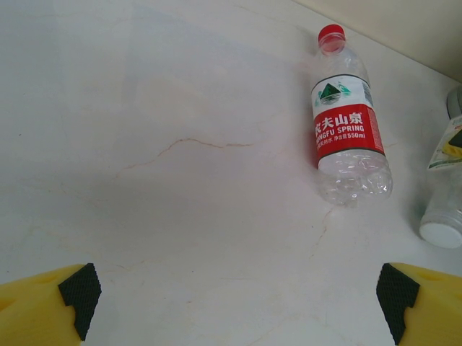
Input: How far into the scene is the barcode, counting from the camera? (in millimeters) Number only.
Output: 293
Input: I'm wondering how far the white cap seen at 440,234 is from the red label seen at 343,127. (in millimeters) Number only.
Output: 165
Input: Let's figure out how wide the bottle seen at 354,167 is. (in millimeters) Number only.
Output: 56
